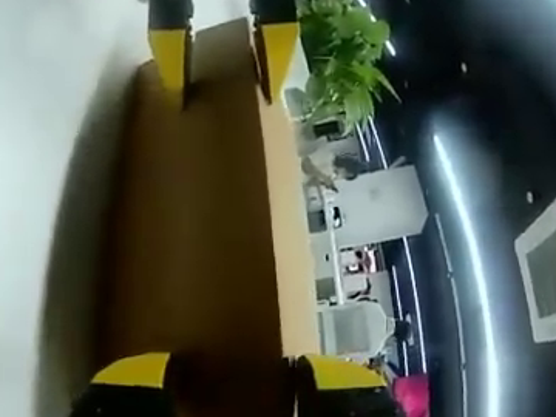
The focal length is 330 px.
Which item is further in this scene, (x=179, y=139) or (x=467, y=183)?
(x=467, y=183)

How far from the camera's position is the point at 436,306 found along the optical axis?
15.097ft

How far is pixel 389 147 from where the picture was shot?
16.158 ft

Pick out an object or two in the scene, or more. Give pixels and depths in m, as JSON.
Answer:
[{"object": "lid", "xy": [203, 223], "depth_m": 0.131}, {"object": "green plant", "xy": [342, 45], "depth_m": 0.620}]

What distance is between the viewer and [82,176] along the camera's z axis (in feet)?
0.465

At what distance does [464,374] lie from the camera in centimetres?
368.6

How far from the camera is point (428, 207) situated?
472.5 cm

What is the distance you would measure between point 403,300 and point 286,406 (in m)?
5.498

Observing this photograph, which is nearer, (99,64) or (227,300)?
(227,300)

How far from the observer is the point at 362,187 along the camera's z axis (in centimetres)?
487.4

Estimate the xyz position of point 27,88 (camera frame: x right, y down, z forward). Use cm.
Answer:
(-11.2, -5.7, 10.8)

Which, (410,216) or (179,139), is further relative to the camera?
(410,216)

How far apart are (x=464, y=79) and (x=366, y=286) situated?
11.364 feet

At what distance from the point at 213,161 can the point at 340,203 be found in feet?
15.884

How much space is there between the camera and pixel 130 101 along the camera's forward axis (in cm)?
19.5

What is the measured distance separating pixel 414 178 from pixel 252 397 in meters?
5.219

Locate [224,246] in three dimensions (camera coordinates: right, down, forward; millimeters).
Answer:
(-20, 15, 124)

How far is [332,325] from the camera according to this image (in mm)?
2386
